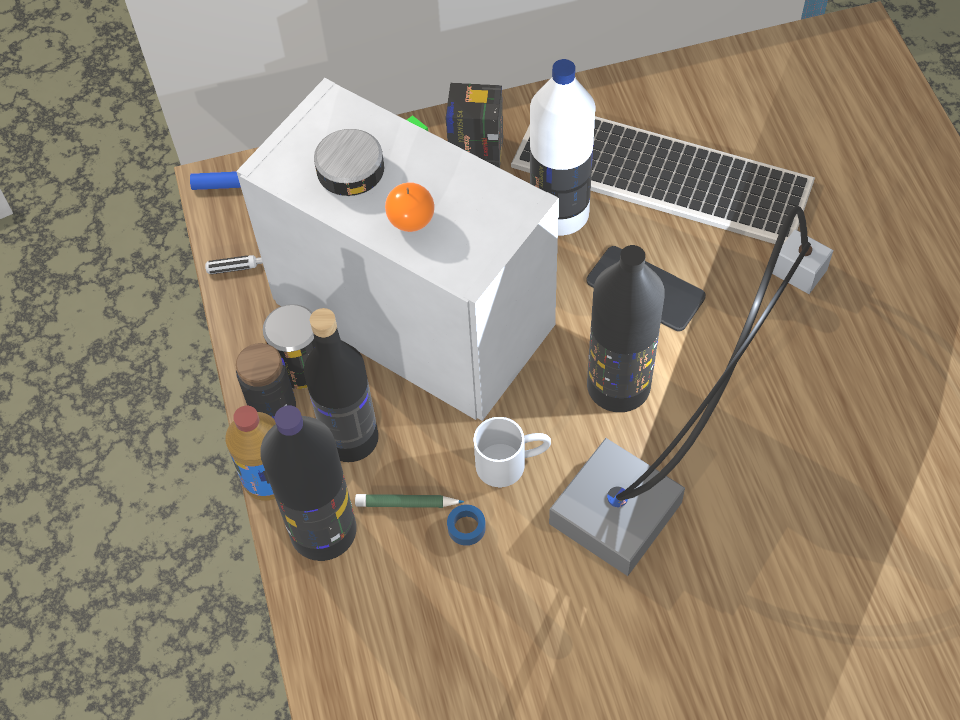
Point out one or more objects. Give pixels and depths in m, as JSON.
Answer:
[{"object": "marker", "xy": [404, 501], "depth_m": 1.848}, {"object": "bottle", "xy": [340, 389], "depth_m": 1.733}]

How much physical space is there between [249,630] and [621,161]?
1181mm

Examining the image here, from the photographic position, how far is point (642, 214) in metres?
2.090

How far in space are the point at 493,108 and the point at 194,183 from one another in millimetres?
465

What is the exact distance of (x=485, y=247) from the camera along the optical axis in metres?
1.709

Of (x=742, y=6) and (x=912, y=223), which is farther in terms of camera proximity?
(x=742, y=6)

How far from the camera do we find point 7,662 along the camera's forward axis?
2.663m

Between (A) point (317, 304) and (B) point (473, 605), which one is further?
(A) point (317, 304)

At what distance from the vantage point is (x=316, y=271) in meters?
1.860

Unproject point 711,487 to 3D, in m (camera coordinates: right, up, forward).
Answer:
(0.305, -0.168, 1.861)

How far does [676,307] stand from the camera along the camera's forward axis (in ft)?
6.548

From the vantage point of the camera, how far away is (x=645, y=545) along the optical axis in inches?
70.42

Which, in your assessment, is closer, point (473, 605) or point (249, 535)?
point (473, 605)

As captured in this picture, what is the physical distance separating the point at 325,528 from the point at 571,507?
0.313 m

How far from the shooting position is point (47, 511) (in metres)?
2.821

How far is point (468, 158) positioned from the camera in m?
1.779

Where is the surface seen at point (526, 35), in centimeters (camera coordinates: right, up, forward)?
(8.2, 57.3, 249.2)

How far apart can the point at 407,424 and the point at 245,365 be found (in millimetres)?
238
